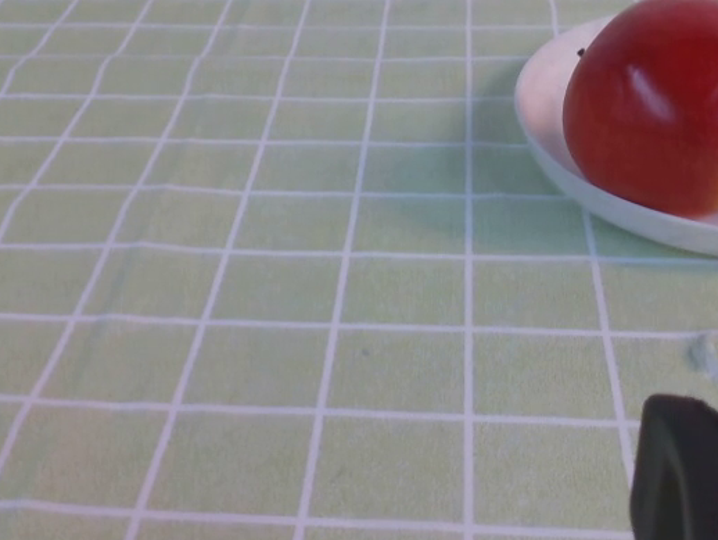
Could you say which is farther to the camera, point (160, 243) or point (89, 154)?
point (89, 154)

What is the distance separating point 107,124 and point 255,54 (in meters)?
0.093

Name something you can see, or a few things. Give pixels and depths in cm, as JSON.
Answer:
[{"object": "apple", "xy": [681, 99], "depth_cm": 28.2}]

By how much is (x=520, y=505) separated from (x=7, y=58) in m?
0.385

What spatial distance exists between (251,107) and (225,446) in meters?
0.208

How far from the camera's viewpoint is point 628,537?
0.231 meters

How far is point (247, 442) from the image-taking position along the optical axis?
10.44 inches

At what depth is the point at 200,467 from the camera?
260 millimetres

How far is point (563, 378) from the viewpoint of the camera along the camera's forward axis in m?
0.276

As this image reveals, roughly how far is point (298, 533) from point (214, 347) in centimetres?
8.3

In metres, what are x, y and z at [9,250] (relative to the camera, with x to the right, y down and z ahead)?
(-0.142, -0.008, 0.347)

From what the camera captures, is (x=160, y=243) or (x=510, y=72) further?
(x=510, y=72)

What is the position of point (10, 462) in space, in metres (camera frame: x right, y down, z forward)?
(-0.108, 0.060, 0.266)

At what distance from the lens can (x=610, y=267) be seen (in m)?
0.315

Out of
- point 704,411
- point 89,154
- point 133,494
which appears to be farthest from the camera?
point 89,154

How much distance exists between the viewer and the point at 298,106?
1.376 ft

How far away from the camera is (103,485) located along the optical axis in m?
0.257

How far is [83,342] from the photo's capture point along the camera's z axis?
304 mm
